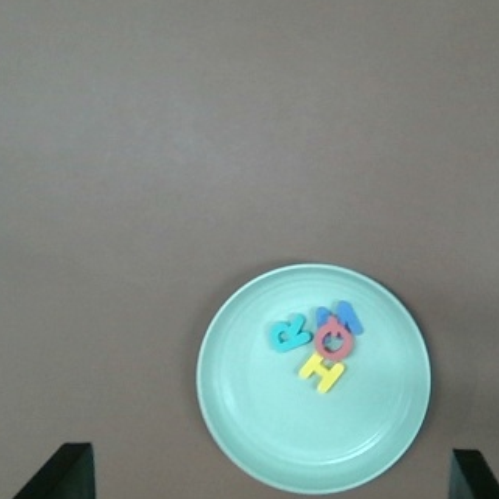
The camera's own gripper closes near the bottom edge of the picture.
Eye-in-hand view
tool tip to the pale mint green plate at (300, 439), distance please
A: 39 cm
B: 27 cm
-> A: 39 cm
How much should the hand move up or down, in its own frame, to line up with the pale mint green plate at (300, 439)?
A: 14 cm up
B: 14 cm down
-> B: 14 cm down
